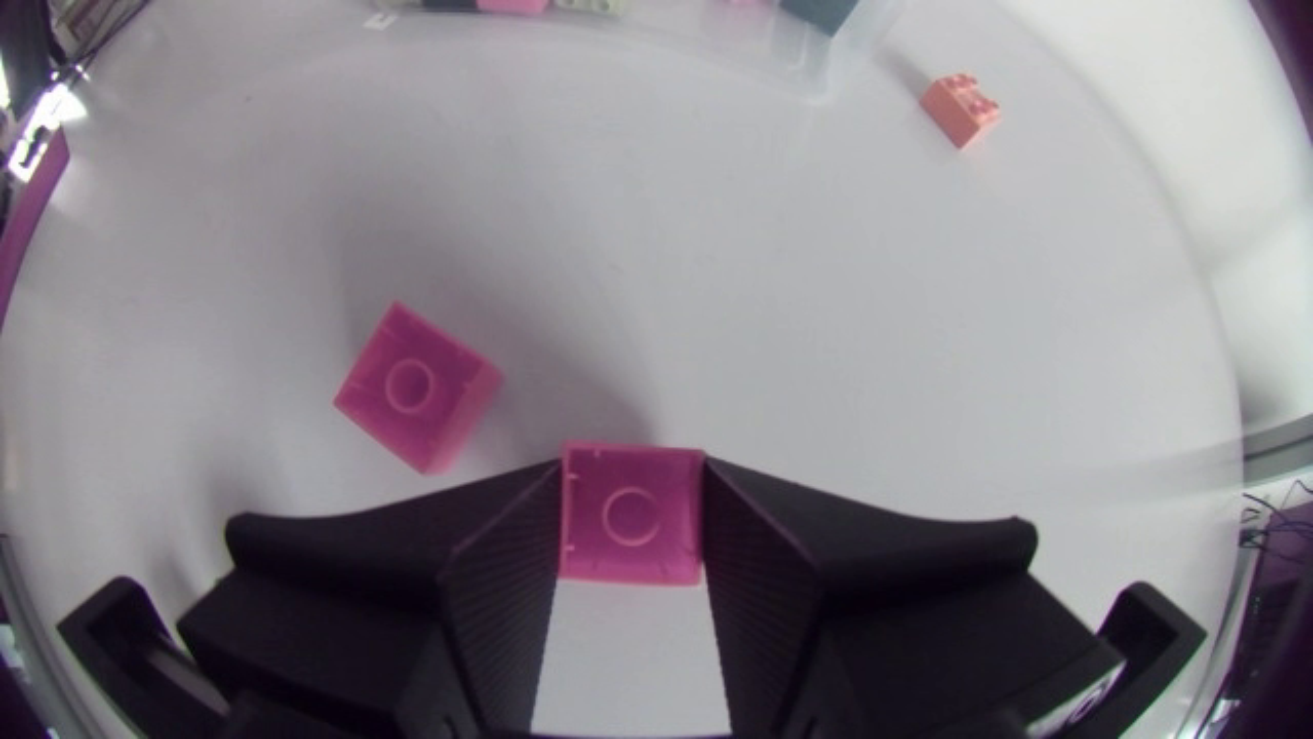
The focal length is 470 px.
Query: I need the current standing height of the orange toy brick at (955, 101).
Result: 0.022 metres
